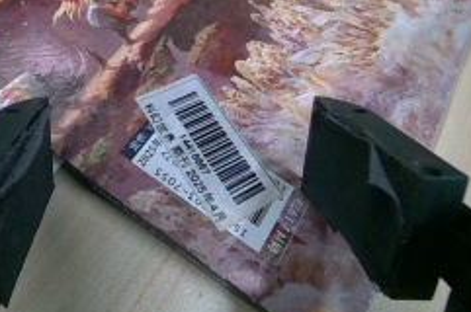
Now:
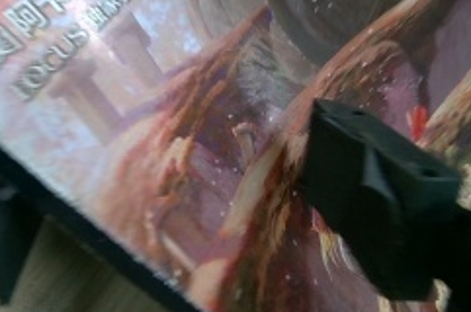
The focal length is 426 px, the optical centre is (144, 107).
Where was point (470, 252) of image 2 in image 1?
on the gripper
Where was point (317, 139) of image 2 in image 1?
on the gripper
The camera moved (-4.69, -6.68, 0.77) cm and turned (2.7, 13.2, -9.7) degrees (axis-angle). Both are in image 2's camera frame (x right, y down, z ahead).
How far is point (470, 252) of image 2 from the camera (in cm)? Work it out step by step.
In image 1: it moves with the camera, so can't triangulate
Depth ≈ 6.0 cm
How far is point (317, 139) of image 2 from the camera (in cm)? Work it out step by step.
In image 1: it moves with the camera, so can't triangulate
Depth ≈ 8.7 cm
